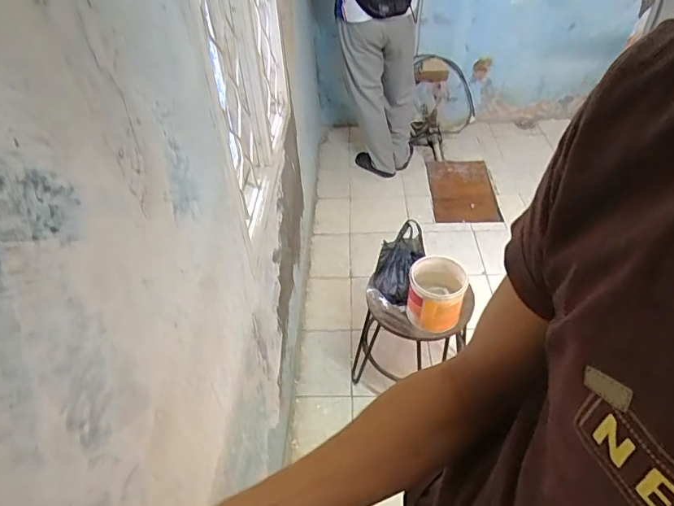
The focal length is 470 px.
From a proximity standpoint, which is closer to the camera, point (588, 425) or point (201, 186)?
point (588, 425)

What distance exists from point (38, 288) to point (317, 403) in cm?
140.3

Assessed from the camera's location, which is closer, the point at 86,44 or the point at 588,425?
the point at 588,425

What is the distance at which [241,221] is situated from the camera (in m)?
1.077

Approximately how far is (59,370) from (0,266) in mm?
117

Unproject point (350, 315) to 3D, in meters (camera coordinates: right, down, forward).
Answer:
(0.050, 0.257, 1.964)

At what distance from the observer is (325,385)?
5.690 feet

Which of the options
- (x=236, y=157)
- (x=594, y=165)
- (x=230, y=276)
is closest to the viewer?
(x=594, y=165)

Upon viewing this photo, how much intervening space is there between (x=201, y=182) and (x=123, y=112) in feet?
0.827

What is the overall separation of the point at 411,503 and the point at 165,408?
347 millimetres

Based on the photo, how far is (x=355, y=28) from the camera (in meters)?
2.115

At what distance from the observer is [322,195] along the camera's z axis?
8.599 feet

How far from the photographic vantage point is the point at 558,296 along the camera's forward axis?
28.2 centimetres

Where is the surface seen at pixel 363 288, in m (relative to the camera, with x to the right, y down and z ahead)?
(0.108, 0.151, 2.033)

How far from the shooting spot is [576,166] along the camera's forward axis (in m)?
0.264

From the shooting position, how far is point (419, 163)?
287.7 centimetres

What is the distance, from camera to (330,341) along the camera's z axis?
6.137 feet

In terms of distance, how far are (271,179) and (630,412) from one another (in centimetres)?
136.8

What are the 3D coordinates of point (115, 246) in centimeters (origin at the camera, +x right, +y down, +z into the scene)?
(-24.4, -0.8, 50.8)

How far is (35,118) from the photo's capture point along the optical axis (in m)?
0.385

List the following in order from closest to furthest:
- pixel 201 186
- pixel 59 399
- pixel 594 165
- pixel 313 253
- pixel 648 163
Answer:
pixel 648 163, pixel 594 165, pixel 59 399, pixel 201 186, pixel 313 253

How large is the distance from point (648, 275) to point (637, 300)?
0.50 inches

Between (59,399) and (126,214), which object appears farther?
(126,214)
